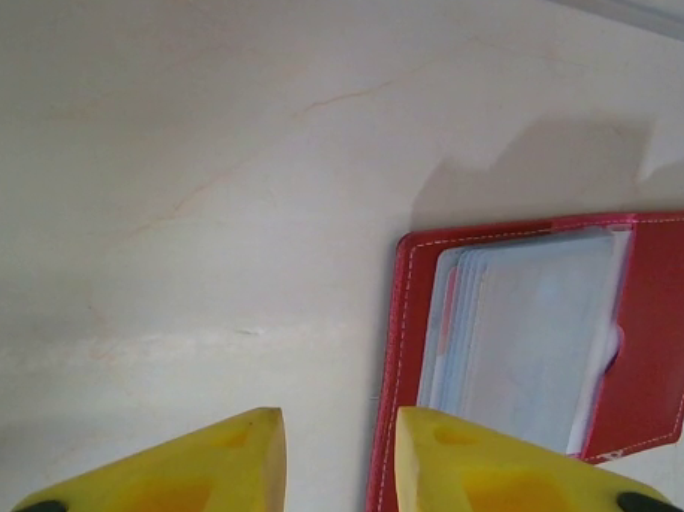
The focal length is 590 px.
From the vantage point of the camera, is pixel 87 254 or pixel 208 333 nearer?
pixel 87 254

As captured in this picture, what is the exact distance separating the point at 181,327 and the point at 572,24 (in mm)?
136

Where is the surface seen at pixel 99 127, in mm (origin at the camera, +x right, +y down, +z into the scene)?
(-48, -25, 114)

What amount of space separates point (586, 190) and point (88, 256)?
0.152m

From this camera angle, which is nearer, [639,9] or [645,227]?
[639,9]

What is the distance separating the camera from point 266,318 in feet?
0.485

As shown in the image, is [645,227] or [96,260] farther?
[645,227]

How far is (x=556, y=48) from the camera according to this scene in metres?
0.166

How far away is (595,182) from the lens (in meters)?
0.193

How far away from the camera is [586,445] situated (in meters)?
0.231

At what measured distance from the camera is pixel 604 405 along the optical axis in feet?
0.748

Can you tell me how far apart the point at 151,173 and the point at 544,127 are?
11.5 centimetres

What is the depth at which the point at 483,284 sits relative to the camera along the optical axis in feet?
0.543

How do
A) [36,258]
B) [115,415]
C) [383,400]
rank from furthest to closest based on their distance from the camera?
[383,400] > [115,415] > [36,258]

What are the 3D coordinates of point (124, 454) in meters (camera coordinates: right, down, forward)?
(-0.052, 0.047, 0.141)

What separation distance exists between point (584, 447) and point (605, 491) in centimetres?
18.4

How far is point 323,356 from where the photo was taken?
0.528 feet

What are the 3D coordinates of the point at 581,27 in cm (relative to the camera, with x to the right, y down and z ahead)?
(7.0, -6.7, 16.8)

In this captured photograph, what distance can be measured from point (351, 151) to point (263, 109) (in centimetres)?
2.6

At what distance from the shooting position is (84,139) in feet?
0.371

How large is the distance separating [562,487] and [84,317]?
0.325 feet

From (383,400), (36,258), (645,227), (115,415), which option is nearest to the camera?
(36,258)

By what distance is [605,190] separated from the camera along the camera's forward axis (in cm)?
19.7
